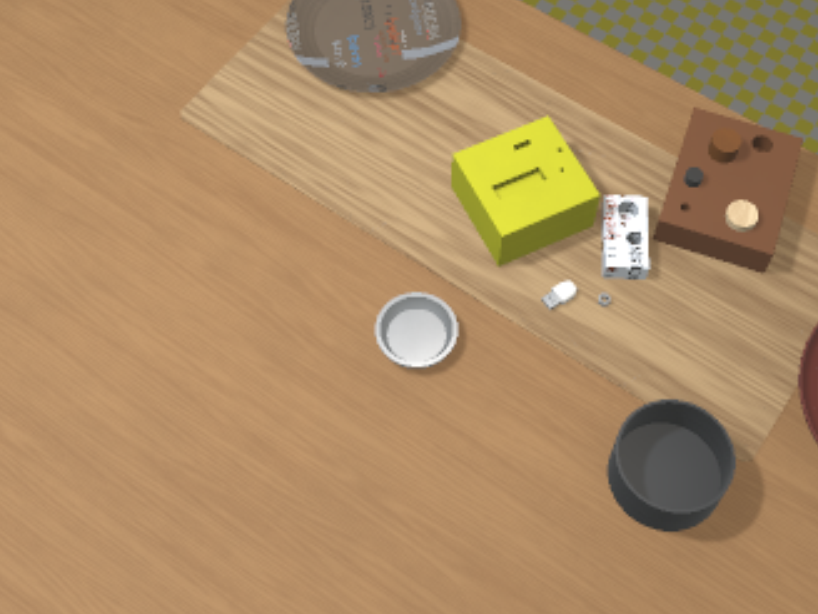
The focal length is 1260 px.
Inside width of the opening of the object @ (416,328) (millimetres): 60
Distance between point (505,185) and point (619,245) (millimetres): 110
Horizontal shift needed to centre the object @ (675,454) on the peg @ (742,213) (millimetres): 231
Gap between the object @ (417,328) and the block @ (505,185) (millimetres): 63
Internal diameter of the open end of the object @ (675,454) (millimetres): 86
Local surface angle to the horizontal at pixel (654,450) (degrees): 0
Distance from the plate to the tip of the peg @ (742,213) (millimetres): 8
